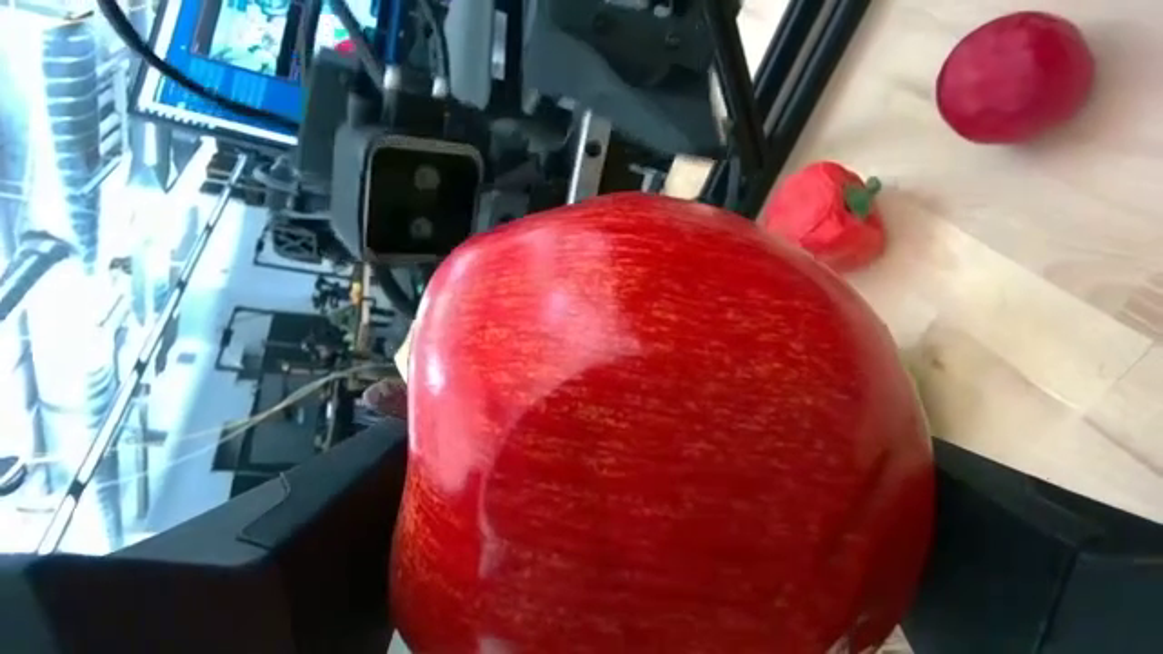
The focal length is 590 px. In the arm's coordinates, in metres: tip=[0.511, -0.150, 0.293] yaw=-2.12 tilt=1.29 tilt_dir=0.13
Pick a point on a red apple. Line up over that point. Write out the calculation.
Red apple: at (667, 496)
Going straight down, the gripper lands: right of the picture
Offset right in the picture ≈ 0.037 m (measured in the arm's xy plane; from this camera angle, the point appears left of the landing spot)
Offset up in the picture ≈ -0.021 m
Picture right, in the arm's axes = (cos(yaw), sin(yaw)) = (cos(-2.12), sin(-2.12)) = (-0.522, -0.853)
Picture up, in the arm's axes = (-sin(yaw), cos(yaw)) = (0.853, -0.522)
Move = offset right * picture right + offset up * picture up = 0.037 * (-0.522, -0.853) + (-0.021) * (0.853, -0.522) = (-0.037, -0.021) m
Goal = tip + move = (0.511, -0.150) + (-0.037, -0.021) = (0.474, -0.171) m
Length of the move = sqrt((-0.037)^2 + (-0.021)^2) = 0.043 m
Lined up before the move (within 0.02 m)? 0.043 >= 0.02, so no
